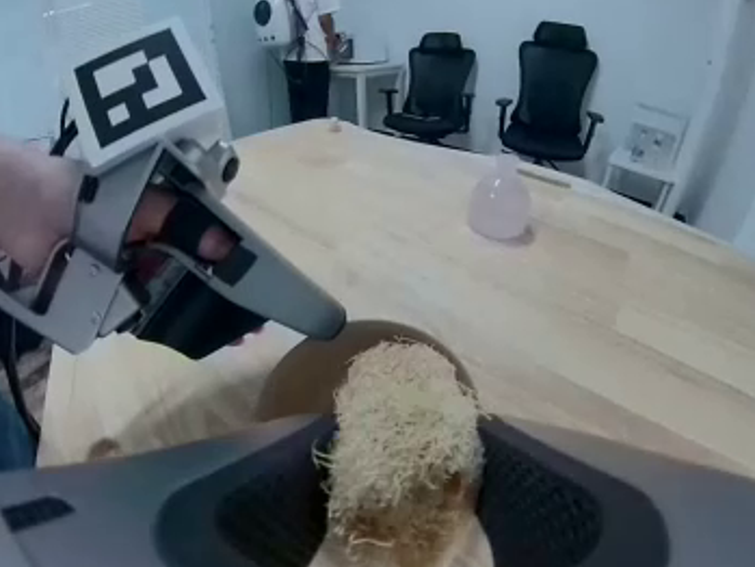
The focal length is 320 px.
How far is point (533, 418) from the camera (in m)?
0.201
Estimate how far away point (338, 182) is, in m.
0.529
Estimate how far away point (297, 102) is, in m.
2.386
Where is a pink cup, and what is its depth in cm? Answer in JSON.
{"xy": [498, 208], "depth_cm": 37.6}
